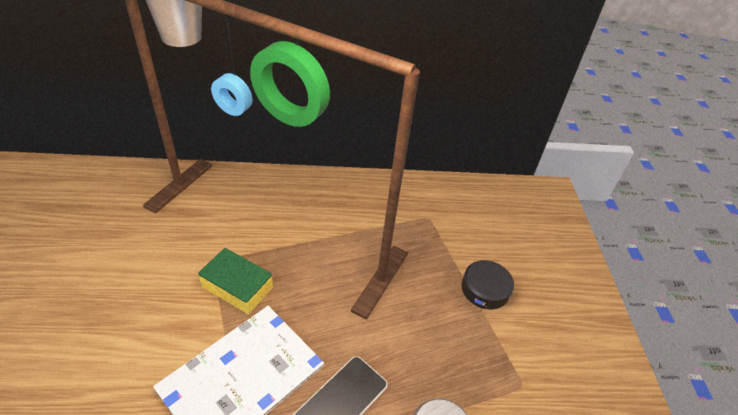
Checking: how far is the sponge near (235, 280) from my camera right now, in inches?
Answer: 32 inches.
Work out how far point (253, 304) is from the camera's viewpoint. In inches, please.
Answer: 32 inches.
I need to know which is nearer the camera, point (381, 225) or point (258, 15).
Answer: Point (258, 15).
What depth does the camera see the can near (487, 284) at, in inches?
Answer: 34 inches.
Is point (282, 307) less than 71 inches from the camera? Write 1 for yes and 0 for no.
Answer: 1
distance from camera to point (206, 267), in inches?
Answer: 33 inches.
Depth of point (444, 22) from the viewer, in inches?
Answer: 41 inches.
